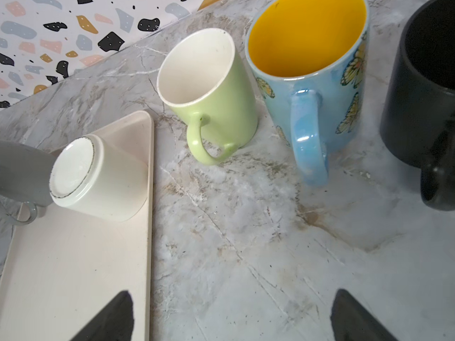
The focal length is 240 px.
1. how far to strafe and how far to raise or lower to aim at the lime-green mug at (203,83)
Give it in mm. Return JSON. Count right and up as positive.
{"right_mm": -35, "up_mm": 47}
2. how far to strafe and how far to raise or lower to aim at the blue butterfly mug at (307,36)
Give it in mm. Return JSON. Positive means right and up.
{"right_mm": 63, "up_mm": 90}
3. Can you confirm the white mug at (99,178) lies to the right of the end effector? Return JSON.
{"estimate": false}
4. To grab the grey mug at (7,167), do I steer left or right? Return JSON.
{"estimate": "left"}
